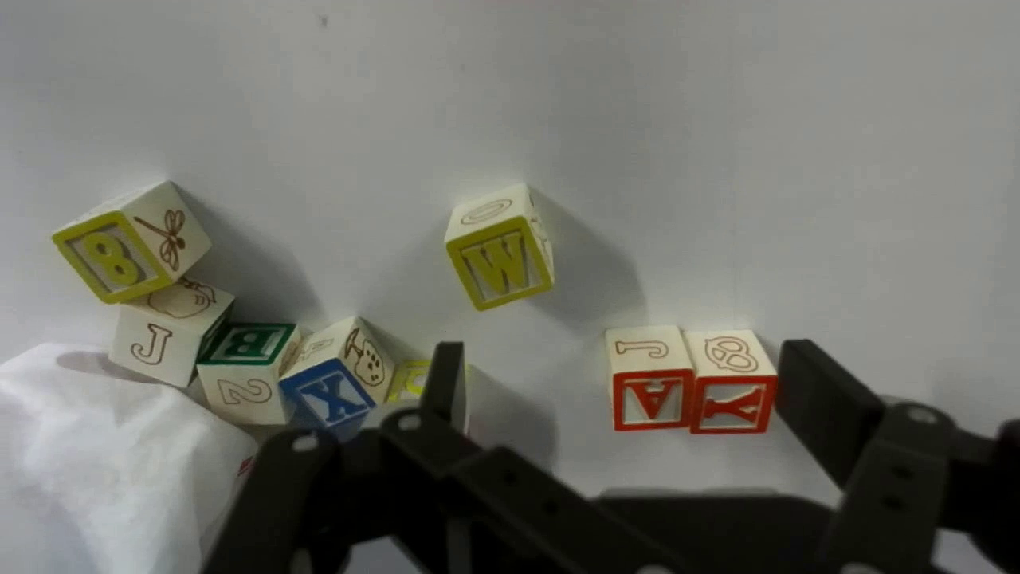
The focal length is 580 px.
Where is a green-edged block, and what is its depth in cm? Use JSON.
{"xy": [246, 375], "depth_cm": 22.4}
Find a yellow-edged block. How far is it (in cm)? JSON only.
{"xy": [132, 247], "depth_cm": 19.9}
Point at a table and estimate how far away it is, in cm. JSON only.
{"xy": [876, 198], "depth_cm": 21.2}
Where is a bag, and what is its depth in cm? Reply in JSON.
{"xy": [104, 461], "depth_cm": 20.0}
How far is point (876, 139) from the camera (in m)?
0.202
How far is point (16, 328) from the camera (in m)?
0.252
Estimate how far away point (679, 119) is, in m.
0.201
